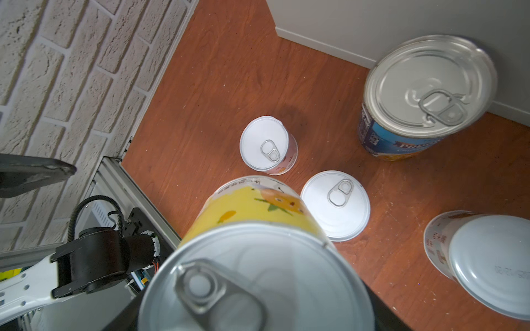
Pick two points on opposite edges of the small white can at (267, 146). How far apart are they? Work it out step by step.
Physical span ≈ 7.3 cm
Opposite edges: (247, 164), (287, 131)
Span in pixels = √((287 - 247)² + (164 - 131)²) = 52 px
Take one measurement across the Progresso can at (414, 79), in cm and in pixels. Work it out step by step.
Physical span ≈ 8.4 cm
Opposite edges: (397, 47), (445, 136)
Span in pixels = √((445 - 397)² + (136 - 47)²) = 101 px
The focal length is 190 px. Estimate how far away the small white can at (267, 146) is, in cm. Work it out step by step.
Distance = focal length · physical span / span in pixels = 190 · 7.3 / 52 = 26.7 cm
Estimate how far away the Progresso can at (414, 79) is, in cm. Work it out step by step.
Distance = focal length · physical span / span in pixels = 190 · 8.4 / 101 = 15.8 cm
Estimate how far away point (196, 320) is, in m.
0.06
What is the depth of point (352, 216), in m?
0.21
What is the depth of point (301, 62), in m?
0.33
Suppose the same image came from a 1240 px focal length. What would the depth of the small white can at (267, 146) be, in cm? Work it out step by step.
Distance = focal length · physical span / span in pixels = 1240 · 7.3 / 52 = 174.1 cm
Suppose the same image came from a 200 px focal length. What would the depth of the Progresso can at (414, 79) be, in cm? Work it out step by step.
Distance = focal length · physical span / span in pixels = 200 · 8.4 / 101 = 16.6 cm
